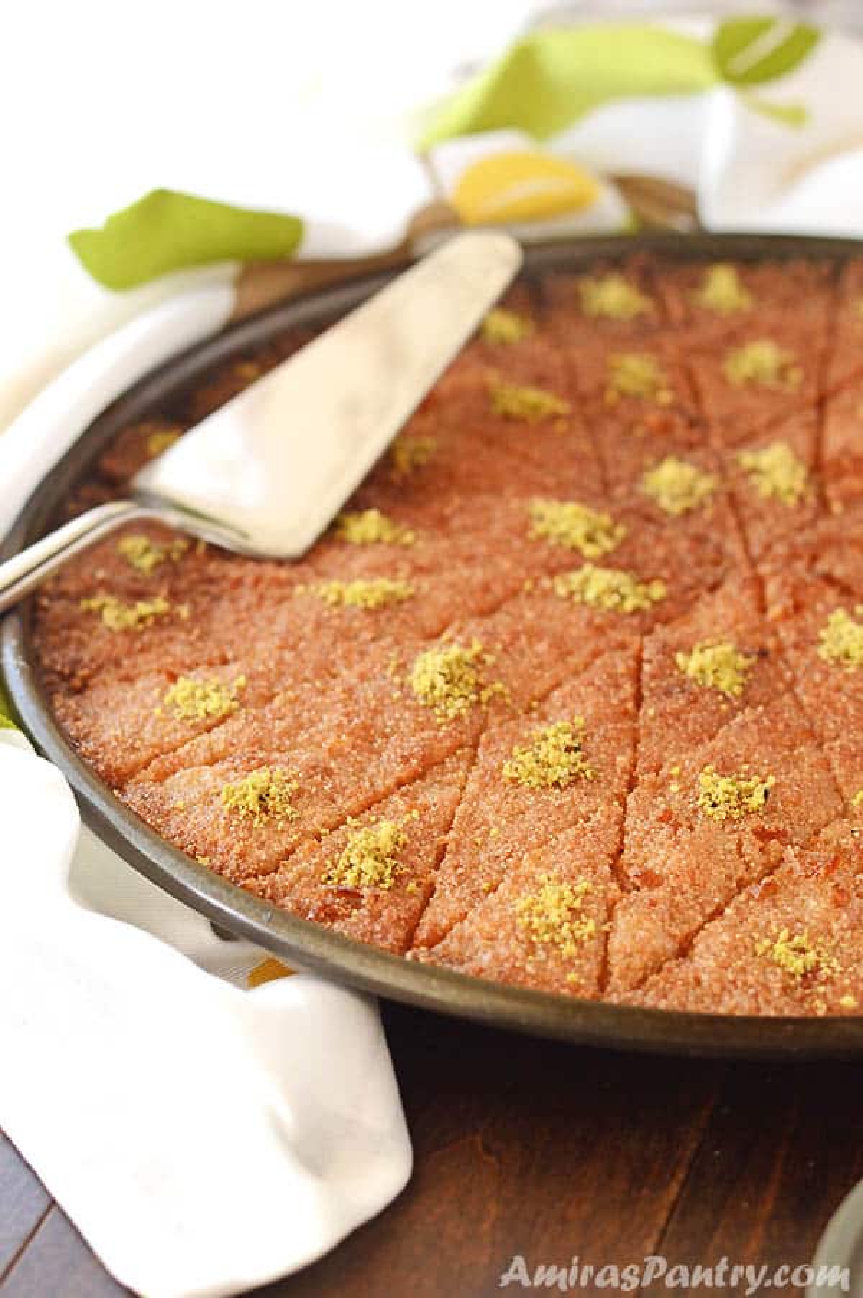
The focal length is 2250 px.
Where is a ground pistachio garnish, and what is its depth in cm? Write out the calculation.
Position in the image: (609, 589)
Edges: (551, 583), (665, 596)
Apparent size = sqrt((665 - 551)^2 + (596 - 583)^2) = 115 px
Real size: about 2.7 cm
Distance = focal length * real size / apparent size = 2250 * 2.7 / 115 = 52.8 cm
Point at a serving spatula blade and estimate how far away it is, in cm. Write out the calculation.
Position in the image: (331, 405)
Edges: (204, 517), (515, 243)
Apparent size = sqrt((515 - 204)^2 + (517 - 243)^2) = 414 px
Real size: about 10.3 cm
Distance = focal length * real size / apparent size = 2250 * 10.3 / 414 = 56.0 cm
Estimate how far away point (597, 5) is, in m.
0.717
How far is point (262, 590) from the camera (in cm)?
53.0
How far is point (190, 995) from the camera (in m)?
0.444
